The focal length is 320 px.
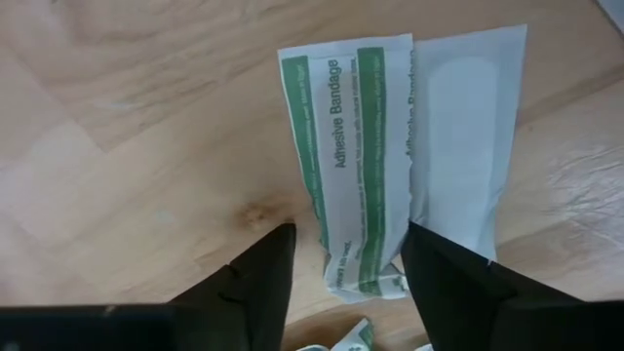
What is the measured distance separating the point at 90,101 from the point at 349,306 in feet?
0.358

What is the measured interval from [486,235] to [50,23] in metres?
0.135

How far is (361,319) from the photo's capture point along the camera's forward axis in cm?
12.7

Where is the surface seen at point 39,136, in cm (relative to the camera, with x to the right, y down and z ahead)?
(-7.7, -1.2, 8.7)

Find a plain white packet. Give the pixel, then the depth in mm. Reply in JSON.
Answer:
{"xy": [463, 146], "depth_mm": 88}

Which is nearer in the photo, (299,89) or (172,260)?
(299,89)

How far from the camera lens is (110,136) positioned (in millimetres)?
88

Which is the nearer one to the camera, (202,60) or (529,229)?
(202,60)

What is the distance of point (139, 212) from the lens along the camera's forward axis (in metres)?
0.100

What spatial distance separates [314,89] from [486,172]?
0.056 m

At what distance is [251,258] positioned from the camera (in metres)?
0.077

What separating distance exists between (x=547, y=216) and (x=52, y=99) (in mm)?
151

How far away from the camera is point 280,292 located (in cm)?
8.7

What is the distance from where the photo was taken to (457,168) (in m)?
0.091

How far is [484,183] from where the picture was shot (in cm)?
9.4

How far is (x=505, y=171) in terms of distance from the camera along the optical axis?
0.094 metres

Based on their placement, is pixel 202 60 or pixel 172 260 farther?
pixel 172 260

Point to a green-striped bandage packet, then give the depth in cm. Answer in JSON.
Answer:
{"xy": [346, 166], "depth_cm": 8.8}

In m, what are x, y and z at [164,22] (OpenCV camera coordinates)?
(-0.036, -0.037, 0.074)
